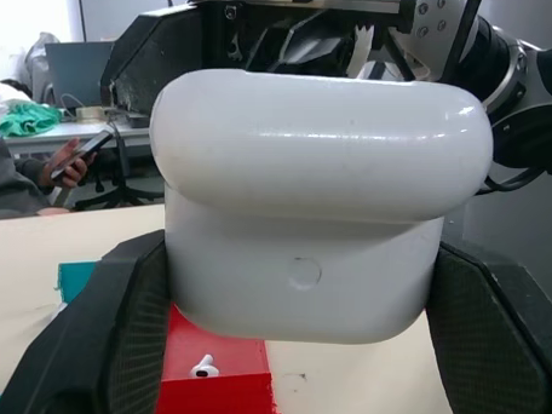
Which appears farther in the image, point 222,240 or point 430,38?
point 430,38

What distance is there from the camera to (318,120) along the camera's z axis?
2.95 inches

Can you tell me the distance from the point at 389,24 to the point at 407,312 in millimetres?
120

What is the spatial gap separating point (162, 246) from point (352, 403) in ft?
0.783

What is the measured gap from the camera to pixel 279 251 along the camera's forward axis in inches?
3.35

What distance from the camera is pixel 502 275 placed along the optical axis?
7.6 cm

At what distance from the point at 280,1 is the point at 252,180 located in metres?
0.113

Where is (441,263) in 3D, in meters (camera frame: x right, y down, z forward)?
(0.031, 0.011, 0.091)

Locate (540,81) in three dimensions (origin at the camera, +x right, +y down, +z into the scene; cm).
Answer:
(17.3, -8.2, 31.7)

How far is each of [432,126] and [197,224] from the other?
1.67 inches

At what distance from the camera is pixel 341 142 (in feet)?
0.242

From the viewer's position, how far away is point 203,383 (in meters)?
0.226

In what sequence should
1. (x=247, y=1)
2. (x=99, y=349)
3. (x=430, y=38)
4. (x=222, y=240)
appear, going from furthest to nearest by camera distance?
1. (x=430, y=38)
2. (x=247, y=1)
3. (x=222, y=240)
4. (x=99, y=349)

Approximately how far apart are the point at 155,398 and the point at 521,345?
58 mm

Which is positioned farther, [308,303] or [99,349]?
[308,303]

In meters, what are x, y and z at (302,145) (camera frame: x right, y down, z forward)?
(0.004, -0.009, 0.073)

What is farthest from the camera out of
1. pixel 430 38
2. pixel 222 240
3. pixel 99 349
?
pixel 430 38

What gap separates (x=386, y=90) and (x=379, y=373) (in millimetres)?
275

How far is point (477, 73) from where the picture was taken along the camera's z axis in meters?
0.304

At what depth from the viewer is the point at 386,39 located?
191 millimetres

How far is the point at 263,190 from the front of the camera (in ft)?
0.247

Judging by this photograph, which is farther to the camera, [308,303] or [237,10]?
[237,10]

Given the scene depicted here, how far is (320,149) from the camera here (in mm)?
73
